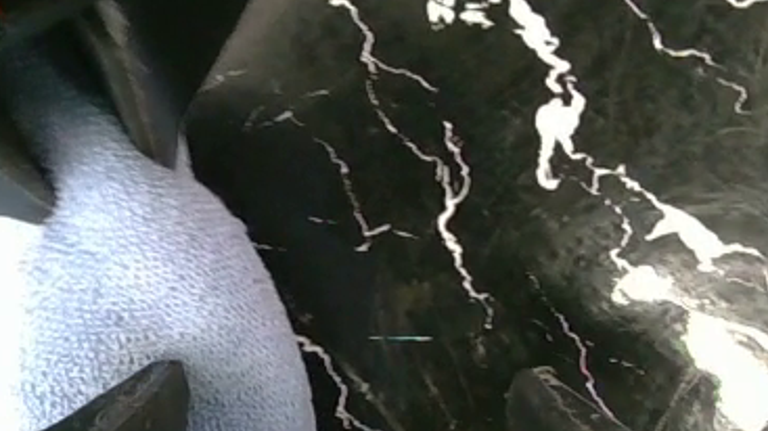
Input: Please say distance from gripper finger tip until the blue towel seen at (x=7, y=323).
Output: 6 centimetres
